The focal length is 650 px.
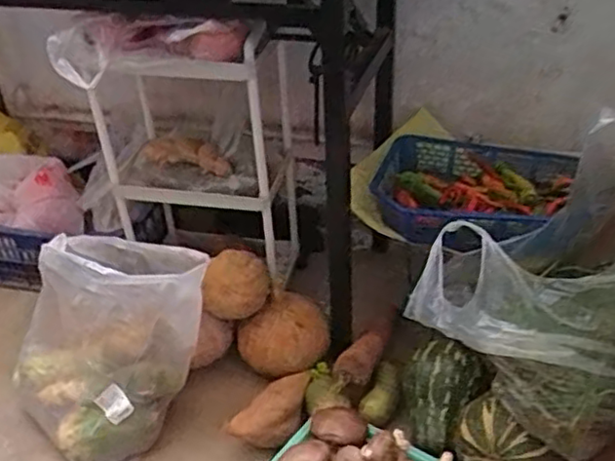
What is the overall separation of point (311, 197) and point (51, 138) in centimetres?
62.6

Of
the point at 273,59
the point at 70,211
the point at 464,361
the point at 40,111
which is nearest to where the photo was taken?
the point at 464,361

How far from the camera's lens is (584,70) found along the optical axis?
1.047 metres

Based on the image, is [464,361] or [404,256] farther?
[404,256]

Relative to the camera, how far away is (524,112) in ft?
3.707

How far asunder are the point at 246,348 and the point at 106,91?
549 millimetres

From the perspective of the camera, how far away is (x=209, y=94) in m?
1.270

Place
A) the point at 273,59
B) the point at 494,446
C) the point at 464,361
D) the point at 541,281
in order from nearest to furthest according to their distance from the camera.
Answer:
the point at 541,281
the point at 494,446
the point at 464,361
the point at 273,59

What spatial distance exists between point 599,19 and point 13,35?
113.8 centimetres

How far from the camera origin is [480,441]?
2.763ft

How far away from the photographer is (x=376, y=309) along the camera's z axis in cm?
121.7

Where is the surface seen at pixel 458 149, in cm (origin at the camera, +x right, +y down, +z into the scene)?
(24.3, -13.0, 105.4)

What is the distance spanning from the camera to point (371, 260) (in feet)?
4.280

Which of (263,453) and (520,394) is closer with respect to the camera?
(520,394)

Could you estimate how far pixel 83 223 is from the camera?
1.279m

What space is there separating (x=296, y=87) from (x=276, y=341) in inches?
17.15

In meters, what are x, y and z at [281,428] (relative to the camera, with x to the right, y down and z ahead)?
(-0.039, 0.292, 0.962)

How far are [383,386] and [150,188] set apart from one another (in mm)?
505

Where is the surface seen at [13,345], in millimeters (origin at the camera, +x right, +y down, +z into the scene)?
(-531, 207, 1170)

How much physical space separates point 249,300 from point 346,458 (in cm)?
30.3

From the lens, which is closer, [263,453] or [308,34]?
[308,34]

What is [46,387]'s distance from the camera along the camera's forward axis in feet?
3.297

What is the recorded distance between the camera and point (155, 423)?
984 mm
